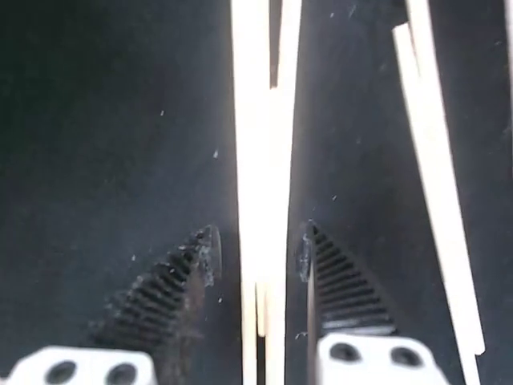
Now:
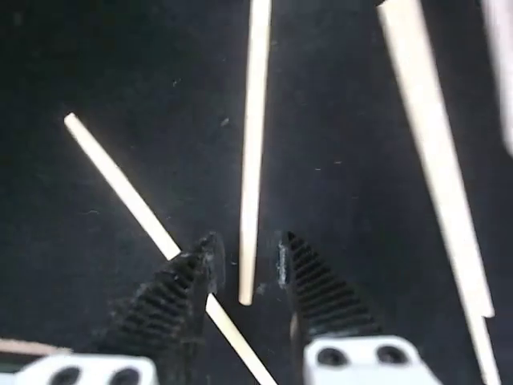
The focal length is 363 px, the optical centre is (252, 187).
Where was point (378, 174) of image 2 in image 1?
[377, 211]
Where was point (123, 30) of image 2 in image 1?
[107, 68]
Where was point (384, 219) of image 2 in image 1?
[383, 257]
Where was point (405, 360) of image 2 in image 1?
on the gripper
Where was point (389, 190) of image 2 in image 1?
[388, 227]
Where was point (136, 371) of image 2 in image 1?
on the gripper
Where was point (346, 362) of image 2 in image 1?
on the gripper
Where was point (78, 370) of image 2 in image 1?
on the gripper
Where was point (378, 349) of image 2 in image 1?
on the gripper
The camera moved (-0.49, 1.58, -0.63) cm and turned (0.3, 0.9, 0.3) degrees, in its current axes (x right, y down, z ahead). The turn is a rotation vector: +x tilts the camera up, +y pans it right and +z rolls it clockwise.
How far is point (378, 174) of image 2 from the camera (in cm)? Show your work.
Same point in image 1: (377, 211)
Lens distortion: small
With the camera's turn undone = (377, 211) rotated by (-0.3, -0.9, -0.3) degrees = (371, 212)
Shift in y = 212 - 174 = 38 px
Pixels from centre = 212 - 187 = 25 px
Depth = (focal length * move down - pixels from centre * move ahead) / shift = (363 * 1.58 - 25 * (-0.63)) / 38 = (573.54 - (-15.75)) / 38 = 589.29 / 38 = 15.5 cm
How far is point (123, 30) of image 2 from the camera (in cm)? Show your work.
Same point in image 1: (107, 68)
Lens distortion: small
With the camera's turn undone = (107, 68) rotated by (-0.3, -0.9, -0.3) degrees = (100, 70)
Shift in y = 70 - 30 = 40 px
Pixels from centre = 70 - 187 = -117 px
Depth = (focal length * move down - pixels from centre * move ahead) / shift = (363 * 1.58 - (-117) * (-0.63)) / 40 = (573.54 - 73.71) / 40 = 499.83 / 40 = 12.5 cm
